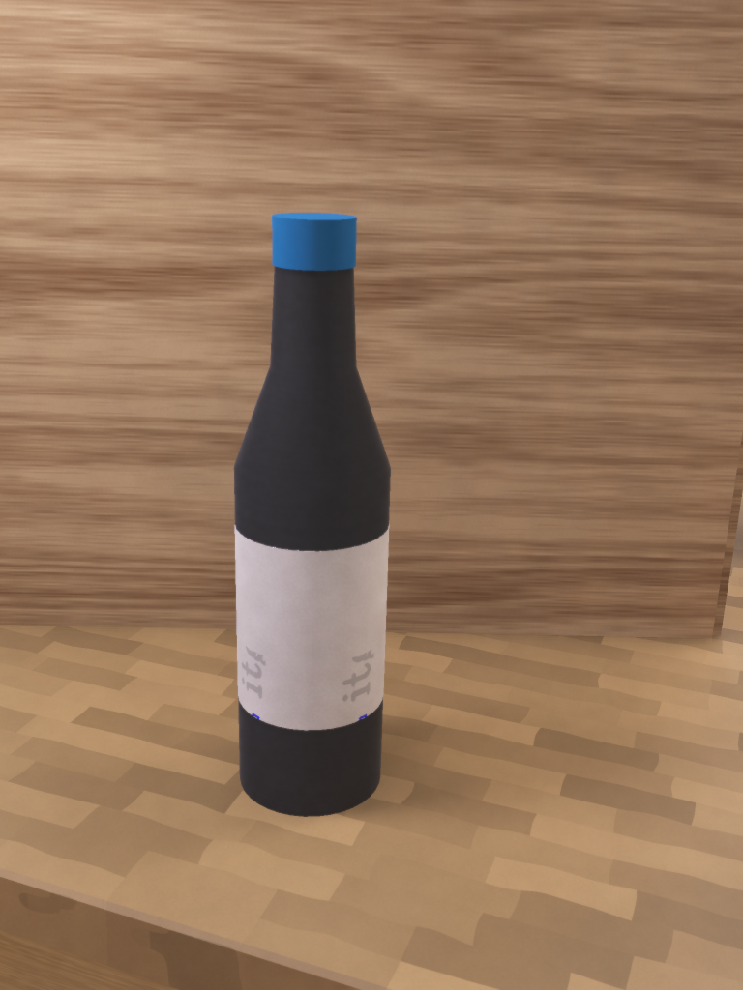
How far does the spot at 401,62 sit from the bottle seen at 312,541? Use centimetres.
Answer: The bottle seen at 312,541 and the spot at 401,62 sit about 23.8 centimetres from each other.
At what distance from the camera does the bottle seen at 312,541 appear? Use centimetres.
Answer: The camera sees the bottle seen at 312,541 at a depth of 38.2 centimetres.
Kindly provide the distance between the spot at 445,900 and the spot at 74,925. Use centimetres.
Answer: The straight-line distance between the spot at 445,900 and the spot at 74,925 is 13.4 centimetres.
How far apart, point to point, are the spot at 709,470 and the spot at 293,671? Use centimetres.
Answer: In the real scene, the spot at 709,470 and the spot at 293,671 are separated by 26.3 centimetres, point to point.
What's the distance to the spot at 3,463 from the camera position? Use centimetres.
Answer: Relative to the camera, the spot at 3,463 sits at a depth of 54.2 centimetres.
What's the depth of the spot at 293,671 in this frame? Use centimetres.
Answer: The spot at 293,671 appears at a camera distance of 40.0 centimetres.
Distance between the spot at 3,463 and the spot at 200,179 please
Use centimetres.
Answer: The spot at 200,179 lies at a distance from the spot at 3,463 of about 17.8 centimetres.
